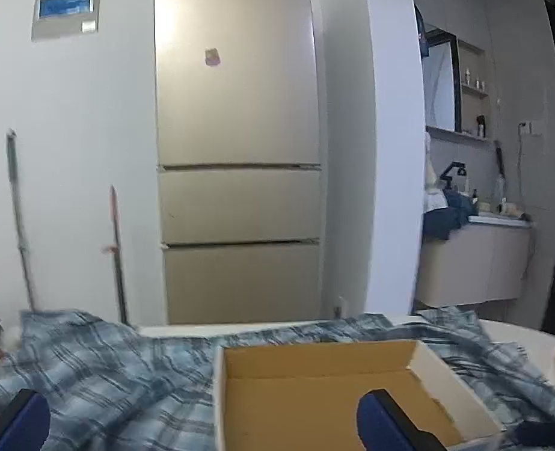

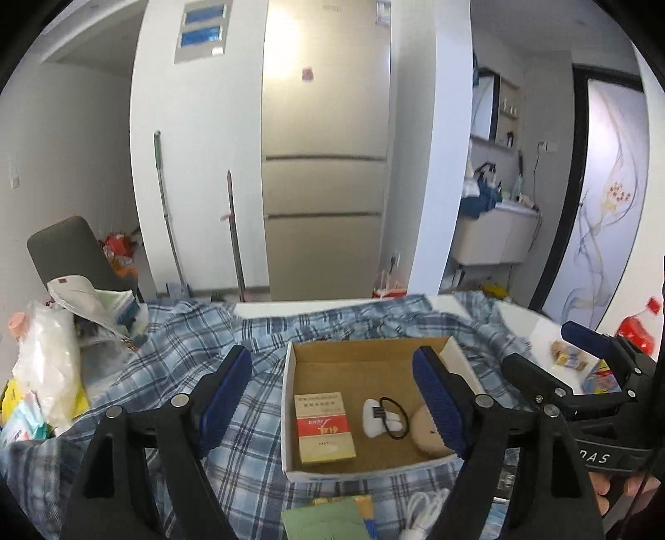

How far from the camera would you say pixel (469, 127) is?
1.021 m

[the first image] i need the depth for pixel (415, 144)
1.406 m

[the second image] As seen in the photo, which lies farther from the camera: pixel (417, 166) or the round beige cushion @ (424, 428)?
pixel (417, 166)

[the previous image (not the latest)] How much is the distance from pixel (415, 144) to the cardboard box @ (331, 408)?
1.292 m

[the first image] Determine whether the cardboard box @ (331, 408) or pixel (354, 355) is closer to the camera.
the cardboard box @ (331, 408)

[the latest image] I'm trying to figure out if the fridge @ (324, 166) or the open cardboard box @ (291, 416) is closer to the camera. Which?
the open cardboard box

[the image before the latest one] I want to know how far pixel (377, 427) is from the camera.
0.094 m

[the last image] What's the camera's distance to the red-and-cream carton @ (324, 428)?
0.243 m

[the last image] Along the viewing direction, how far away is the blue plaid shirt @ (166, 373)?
0.285 m

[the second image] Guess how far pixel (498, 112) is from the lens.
1.333 m

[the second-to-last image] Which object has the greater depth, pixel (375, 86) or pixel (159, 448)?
pixel (375, 86)

